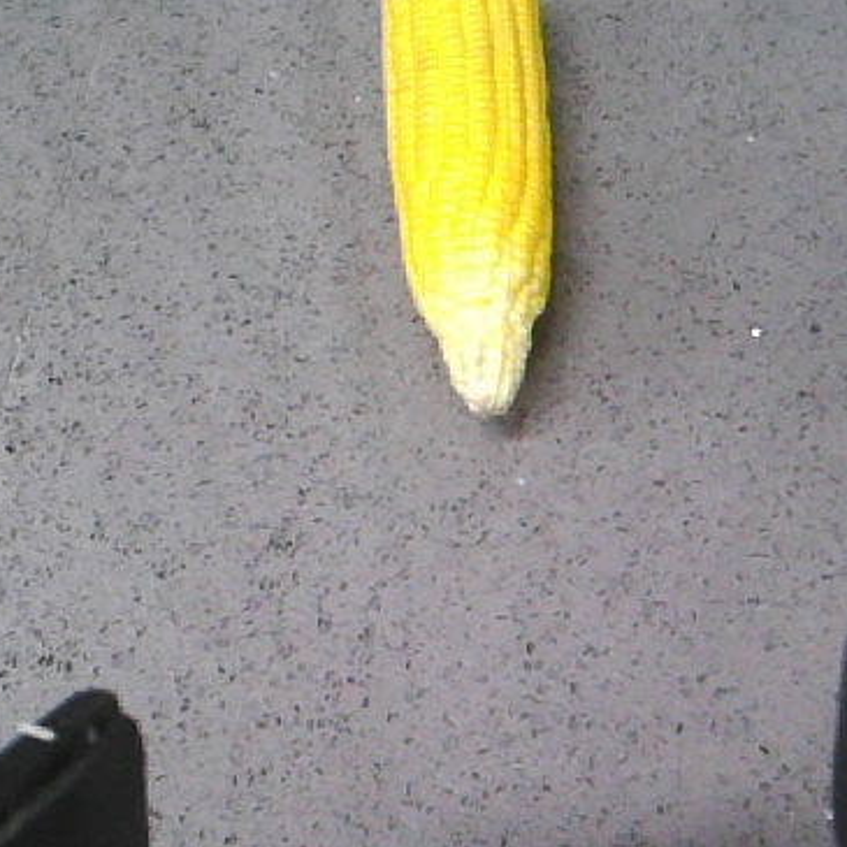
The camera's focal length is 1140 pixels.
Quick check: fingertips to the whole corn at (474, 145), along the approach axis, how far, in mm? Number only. 232
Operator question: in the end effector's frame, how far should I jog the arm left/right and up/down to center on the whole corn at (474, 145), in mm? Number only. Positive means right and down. -5, -39
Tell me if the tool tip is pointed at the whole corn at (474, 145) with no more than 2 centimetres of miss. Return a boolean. False
